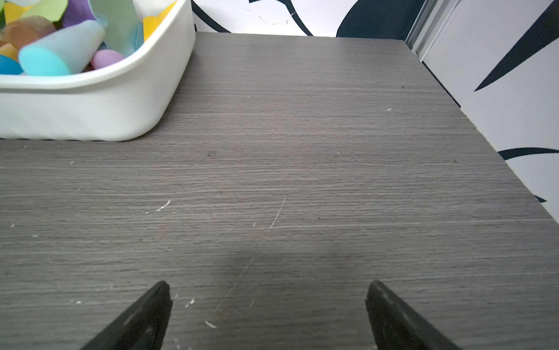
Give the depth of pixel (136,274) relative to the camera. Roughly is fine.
13 centimetres.
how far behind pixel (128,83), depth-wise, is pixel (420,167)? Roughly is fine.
6 centimetres.
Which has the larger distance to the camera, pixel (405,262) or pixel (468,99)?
Pixel (468,99).
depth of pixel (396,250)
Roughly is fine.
15 centimetres.
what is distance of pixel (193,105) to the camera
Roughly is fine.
23 centimetres.
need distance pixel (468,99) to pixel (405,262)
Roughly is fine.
32 centimetres.
